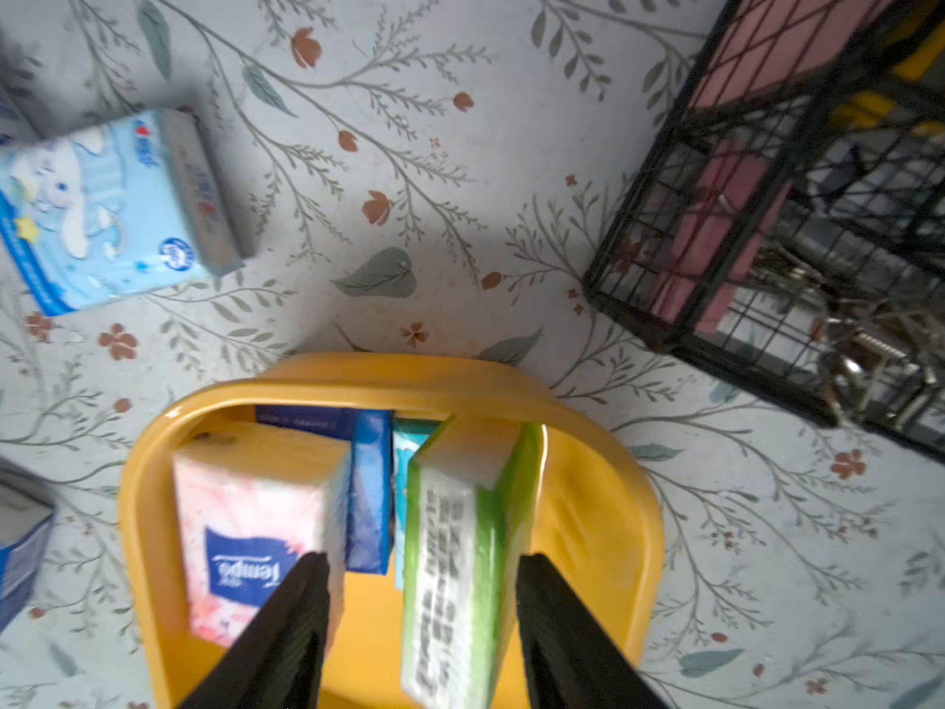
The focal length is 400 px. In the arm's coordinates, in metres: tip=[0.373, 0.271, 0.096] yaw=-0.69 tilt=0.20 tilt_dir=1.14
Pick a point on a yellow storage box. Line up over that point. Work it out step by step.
Yellow storage box: pixel (597, 530)
Where the gripper would land: (433, 534)
Offset right in the image ≈ 0.059 m
Offset up in the image ≈ -0.024 m
Image right, in the arm's axes = (cos(yaw), sin(yaw)) = (cos(-0.69), sin(-0.69)) = (0.771, -0.637)
Image up, in the arm's axes = (-sin(yaw), cos(yaw)) = (0.637, 0.771)
Move = offset right · image right + offset up · image up = 0.059 · (0.771, -0.637) + (-0.024) · (0.637, 0.771) = (0.030, -0.056) m
Target = tip + move = (0.373, 0.271) + (0.030, -0.056) = (0.403, 0.215) m
Distance to move = √(0.030² + (-0.056)²) = 0.064 m
Already lined up (within 0.02 m)? 0.064 ≥ 0.02, so no
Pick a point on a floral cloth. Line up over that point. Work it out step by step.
Floral cloth: pixel (428, 141)
Where the gripper would land: (433, 534)
Offset right in the image ≈ -0.006 m
Offset up in the image ≈ 0.105 m
Image right, in the arm's axes = (cos(yaw), sin(yaw)) = (cos(-0.69), sin(-0.69)) = (0.771, -0.637)
Image up, in the arm's axes = (-sin(yaw), cos(yaw)) = (0.637, 0.771)
Move = offset right · image right + offset up · image up = -0.006 · (0.771, -0.637) + 0.105 · (0.637, 0.771) = (0.062, 0.085) m
Target = tip + move = (0.373, 0.271) + (0.062, 0.085) = (0.435, 0.356) m
Distance to move = √(0.062² + 0.085²) = 0.105 m
Already lined up (within 0.02 m)? 0.105 ≥ 0.02, so no
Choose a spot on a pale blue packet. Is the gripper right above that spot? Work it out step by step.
Pale blue packet: pixel (105, 200)
Where the gripper would land: (433, 534)
Offset right in the image ≈ -0.116 m
Offset up in the image ≈ 0.083 m
Image right, in the arm's axes = (cos(yaw), sin(yaw)) = (cos(-0.69), sin(-0.69)) = (0.771, -0.637)
Image up, in the arm's axes = (-sin(yaw), cos(yaw)) = (0.637, 0.771)
Move = offset right · image right + offset up · image up = -0.116 · (0.771, -0.637) + 0.083 · (0.637, 0.771) = (-0.037, 0.138) m
Target = tip + move = (0.373, 0.271) + (-0.037, 0.138) = (0.336, 0.409) m
Distance to move = √((-0.037)² + 0.138²) = 0.143 m
Lined up (within 0.02 m)? 0.143 ≥ 0.02, so no
